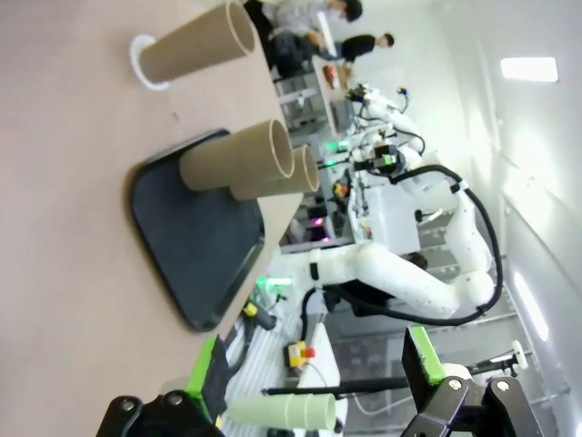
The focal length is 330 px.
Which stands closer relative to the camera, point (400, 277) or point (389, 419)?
point (400, 277)

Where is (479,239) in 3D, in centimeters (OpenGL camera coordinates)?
(58.8, -4.9, -91.7)

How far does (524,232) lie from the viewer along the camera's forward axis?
298.9 centimetres

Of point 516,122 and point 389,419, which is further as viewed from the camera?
point 516,122

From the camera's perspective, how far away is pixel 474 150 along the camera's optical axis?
4220mm

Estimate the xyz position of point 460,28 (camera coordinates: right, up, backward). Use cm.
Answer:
(227.1, 260.7, -347.5)

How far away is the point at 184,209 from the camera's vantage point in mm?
481

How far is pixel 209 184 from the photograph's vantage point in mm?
486

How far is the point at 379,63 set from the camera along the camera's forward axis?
449.3 centimetres

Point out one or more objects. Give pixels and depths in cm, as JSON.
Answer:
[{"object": "coaster", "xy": [138, 53], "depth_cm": 41.1}]

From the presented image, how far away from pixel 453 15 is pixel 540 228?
3064 millimetres

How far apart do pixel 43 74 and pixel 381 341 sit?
4.09 meters

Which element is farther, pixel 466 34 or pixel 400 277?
pixel 466 34

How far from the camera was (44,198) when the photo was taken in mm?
260

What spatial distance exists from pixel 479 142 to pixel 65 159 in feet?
15.47

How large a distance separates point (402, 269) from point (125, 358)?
0.77 m

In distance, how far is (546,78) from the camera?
1.94 metres

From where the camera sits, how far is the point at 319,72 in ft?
6.68
